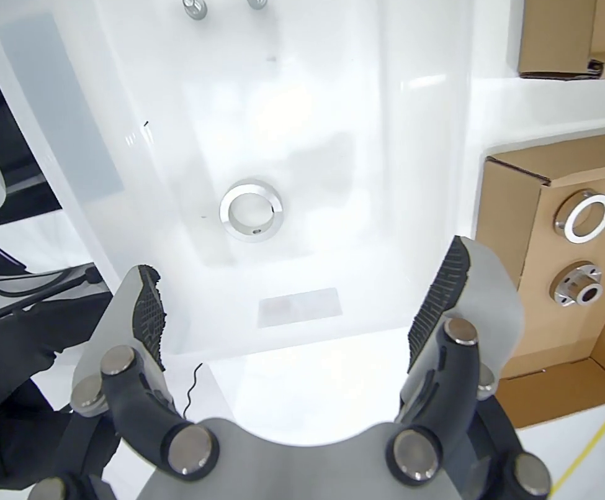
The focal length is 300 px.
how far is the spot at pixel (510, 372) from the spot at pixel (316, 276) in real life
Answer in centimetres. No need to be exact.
~32 centimetres
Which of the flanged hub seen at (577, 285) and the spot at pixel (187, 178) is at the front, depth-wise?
the spot at pixel (187, 178)
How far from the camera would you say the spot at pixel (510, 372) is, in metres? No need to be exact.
~0.38 metres
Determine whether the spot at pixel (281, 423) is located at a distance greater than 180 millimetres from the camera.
yes
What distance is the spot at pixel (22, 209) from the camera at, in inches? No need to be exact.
~22 inches
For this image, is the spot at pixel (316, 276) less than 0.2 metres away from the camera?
no
